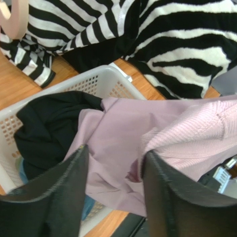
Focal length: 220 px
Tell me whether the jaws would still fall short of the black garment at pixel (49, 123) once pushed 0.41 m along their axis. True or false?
false
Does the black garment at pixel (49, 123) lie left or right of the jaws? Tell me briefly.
Left for the black garment at pixel (49, 123).
